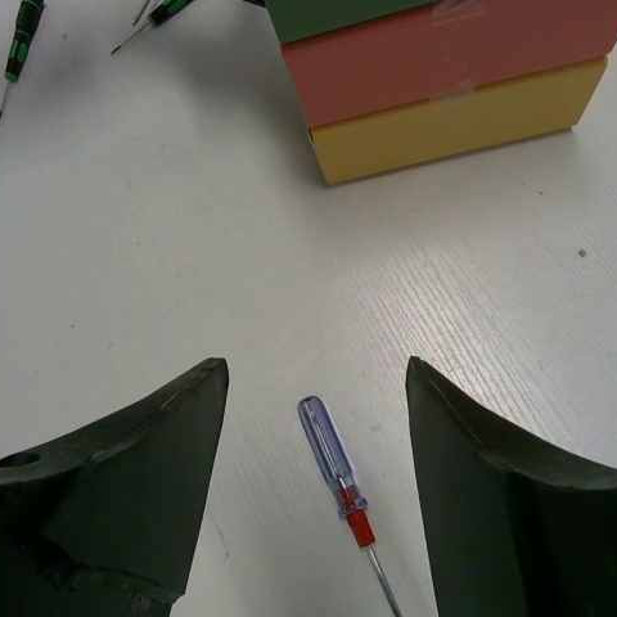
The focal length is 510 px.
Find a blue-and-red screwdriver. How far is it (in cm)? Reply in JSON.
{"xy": [334, 465], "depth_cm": 34.2}
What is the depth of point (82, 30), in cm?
50.2
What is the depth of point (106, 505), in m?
0.07
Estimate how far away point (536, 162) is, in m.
0.39
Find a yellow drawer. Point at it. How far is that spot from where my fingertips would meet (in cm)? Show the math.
Where the fingertips would meet: pixel (315, 372), depth ≈ 14.9 cm
Yellow drawer: pixel (453, 129), depth ≈ 36.1 cm
Forward = object depth - fingertip depth = 36.1 - 14.9 = 21.2 cm
Right of the fingertips ≈ 9.0 cm
Down from the fingertips ≈ -15.1 cm
Distance = sqrt(forward^2 + right^2 + down^2) = sqrt(21.2^2 + 9.0^2 + (-15.1)^2) = 27.5 cm
